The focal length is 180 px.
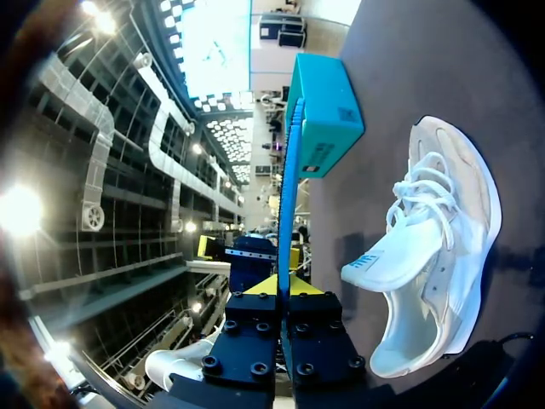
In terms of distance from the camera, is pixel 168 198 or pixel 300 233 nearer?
pixel 300 233

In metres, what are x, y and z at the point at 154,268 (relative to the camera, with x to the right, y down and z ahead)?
(-4.697, 2.143, 4.965)

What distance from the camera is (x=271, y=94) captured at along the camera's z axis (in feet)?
20.887

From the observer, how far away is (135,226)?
421.5 cm

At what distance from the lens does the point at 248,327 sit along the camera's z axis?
6.6 cm

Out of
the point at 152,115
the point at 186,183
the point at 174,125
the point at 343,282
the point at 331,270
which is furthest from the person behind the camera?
the point at 186,183

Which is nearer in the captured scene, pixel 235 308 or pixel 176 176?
pixel 235 308

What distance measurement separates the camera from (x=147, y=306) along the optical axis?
4.062 m

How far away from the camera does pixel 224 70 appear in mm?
1232

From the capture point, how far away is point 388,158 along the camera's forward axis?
11.16 inches

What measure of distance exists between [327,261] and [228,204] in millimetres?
8005

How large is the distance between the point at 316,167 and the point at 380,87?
351 mm

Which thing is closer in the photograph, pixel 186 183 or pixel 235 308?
pixel 235 308

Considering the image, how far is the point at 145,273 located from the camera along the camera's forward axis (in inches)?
175.30

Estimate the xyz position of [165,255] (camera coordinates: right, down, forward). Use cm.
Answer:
(-461.3, 177.2, 568.2)

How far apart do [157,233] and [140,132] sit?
3.631 metres

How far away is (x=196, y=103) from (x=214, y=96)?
85.8cm

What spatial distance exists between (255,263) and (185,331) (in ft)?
28.596

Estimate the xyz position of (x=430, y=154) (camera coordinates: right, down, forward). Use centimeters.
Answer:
(13.3, -5.0, 11.7)

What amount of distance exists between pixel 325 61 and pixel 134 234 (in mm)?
6274

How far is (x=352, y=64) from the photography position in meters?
0.341

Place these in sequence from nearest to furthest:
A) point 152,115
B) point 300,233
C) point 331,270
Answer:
point 331,270 → point 300,233 → point 152,115

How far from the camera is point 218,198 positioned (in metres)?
8.062
